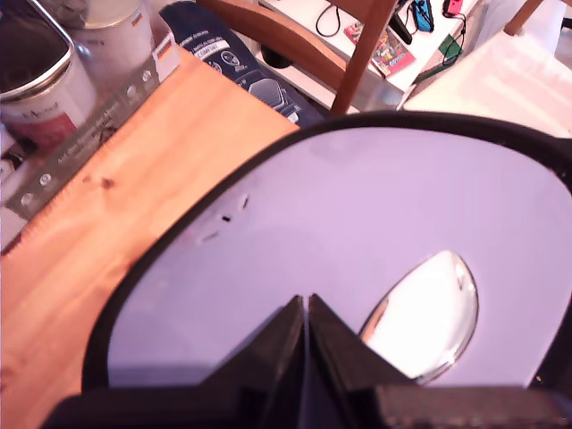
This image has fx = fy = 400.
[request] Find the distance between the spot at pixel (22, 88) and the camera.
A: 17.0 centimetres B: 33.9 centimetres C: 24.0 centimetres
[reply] B: 33.9 centimetres
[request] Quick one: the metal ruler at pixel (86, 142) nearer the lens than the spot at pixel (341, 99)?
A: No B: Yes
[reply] B: Yes
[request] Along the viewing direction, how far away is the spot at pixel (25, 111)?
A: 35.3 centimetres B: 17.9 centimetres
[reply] A: 35.3 centimetres
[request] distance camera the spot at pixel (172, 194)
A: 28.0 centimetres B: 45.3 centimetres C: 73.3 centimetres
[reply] B: 45.3 centimetres
